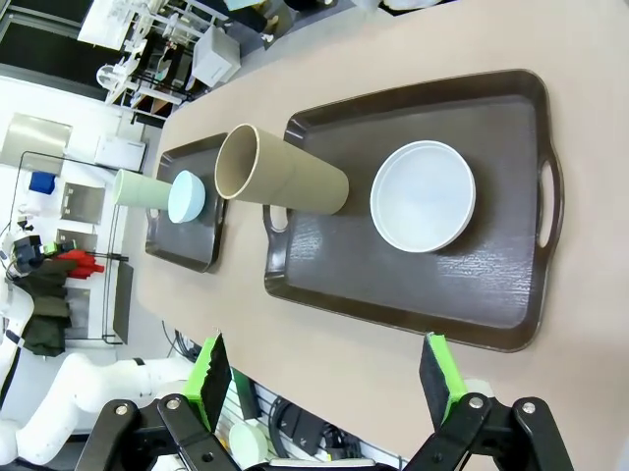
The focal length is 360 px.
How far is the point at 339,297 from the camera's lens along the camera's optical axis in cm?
51.0

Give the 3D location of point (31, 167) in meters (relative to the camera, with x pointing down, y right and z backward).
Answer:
(-0.837, -2.909, -2.939)

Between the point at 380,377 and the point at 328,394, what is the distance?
0.356 ft

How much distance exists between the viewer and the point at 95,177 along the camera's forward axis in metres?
3.423

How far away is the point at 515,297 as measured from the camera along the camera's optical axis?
0.320 m

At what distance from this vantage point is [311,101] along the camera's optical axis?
60.6 cm

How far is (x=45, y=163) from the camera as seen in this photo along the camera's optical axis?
3036 millimetres

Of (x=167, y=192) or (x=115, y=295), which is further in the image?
(x=115, y=295)

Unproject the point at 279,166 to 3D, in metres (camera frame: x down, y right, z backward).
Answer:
(-0.088, -0.030, -0.388)

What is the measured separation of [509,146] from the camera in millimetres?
333

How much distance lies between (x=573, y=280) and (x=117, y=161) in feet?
13.405

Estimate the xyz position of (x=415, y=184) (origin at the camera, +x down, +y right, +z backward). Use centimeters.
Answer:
(-7.0, 12.4, -39.2)

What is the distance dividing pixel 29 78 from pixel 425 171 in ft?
14.398

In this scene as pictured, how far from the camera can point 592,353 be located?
0.810ft

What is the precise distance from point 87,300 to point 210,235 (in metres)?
3.492

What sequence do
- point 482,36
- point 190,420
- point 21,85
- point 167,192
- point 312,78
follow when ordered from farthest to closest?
point 21,85
point 167,192
point 312,78
point 482,36
point 190,420

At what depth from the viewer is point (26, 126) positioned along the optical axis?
112.33 inches

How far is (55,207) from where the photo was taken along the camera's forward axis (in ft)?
10.358

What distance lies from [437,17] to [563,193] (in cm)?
29.8

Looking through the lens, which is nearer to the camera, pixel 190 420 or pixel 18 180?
pixel 190 420

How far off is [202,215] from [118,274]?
341.2 centimetres

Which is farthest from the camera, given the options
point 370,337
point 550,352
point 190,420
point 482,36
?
point 370,337

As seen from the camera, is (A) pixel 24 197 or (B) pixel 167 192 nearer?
(B) pixel 167 192
